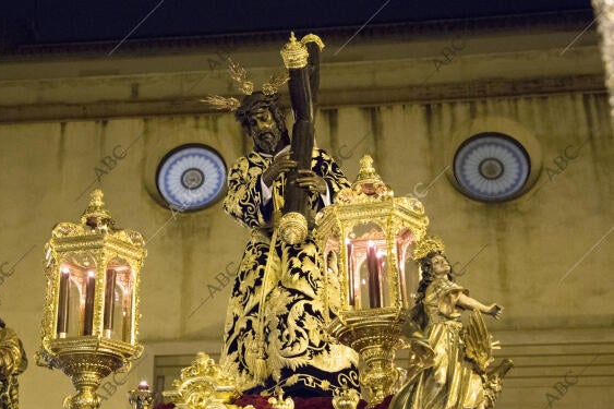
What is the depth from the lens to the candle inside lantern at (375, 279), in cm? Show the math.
Opposite edges: (371, 243), (375, 308)
Real size parallel to the image plane ≈ 32.7 cm
Size in the image = sqrt((375 - 371)^2 + (308 - 243)^2) = 65 px
Focal length ≈ 2280 px
Distance = focal length * real size / size in the image = 2280 * 32.7 / 65 = 1147.0 cm
